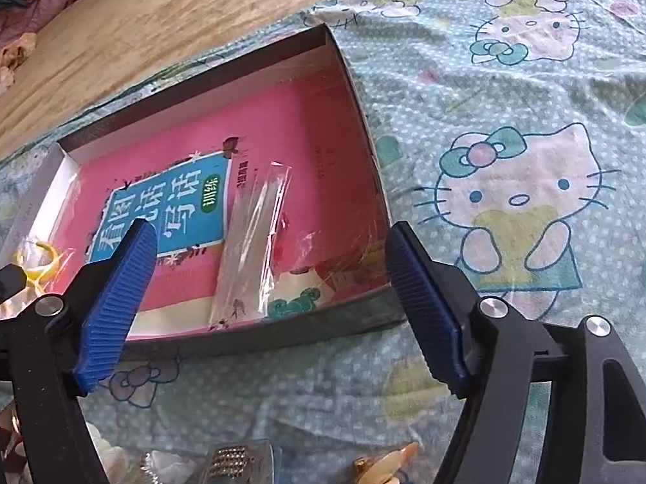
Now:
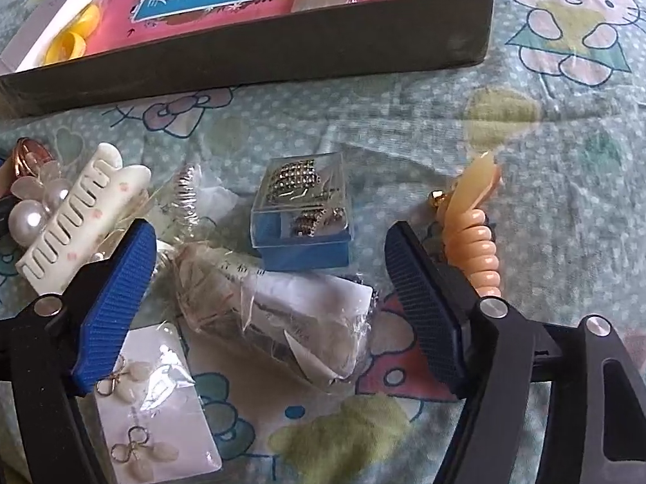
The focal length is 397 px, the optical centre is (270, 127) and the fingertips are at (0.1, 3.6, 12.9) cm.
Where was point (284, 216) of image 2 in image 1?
[229, 483]
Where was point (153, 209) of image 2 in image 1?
[127, 482]
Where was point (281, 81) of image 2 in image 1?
[219, 354]
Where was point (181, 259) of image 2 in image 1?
out of view
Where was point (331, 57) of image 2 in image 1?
[259, 333]
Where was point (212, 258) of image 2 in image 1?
out of view
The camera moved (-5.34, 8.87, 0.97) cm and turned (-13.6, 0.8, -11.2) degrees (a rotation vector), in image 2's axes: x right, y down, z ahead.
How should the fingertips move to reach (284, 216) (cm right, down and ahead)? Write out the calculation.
In image 1: (229, 483)
Lens distortion: too large to triangulate
Estimated depth ≈ 12.9 cm
Right of the camera = (x − centre x) × depth ÷ focal length = (284 − 270) × 12.9 ÷ 397 = 0.5 cm
Down from the camera = (y − centre y) × depth ÷ focal length = (216 − 127) × 12.9 ÷ 397 = 2.9 cm
From the fingertips = (right, down, depth) − fingertips = (0.5, 2.9, 12.9) − (0.1, 3.6, 12.9) = (0.4, -0.7, 0.0) cm
If I closed now, would that point be between the fingertips? yes
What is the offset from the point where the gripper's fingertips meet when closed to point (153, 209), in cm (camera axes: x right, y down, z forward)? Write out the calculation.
In image 1: (127, 482)
Lens distortion: too large to triangulate
Estimated depth ≈ 14.4 cm
Right of the camera ≈ -4.5 cm
Down from the camera ≈ 3.1 cm
From the fingertips = (right, down, depth) − fingertips = (-4.5, 3.1, 14.4) − (0.1, 3.6, 12.9) = (-4.6, -0.5, 1.5) cm
If I closed now, would that point be between the fingertips? no
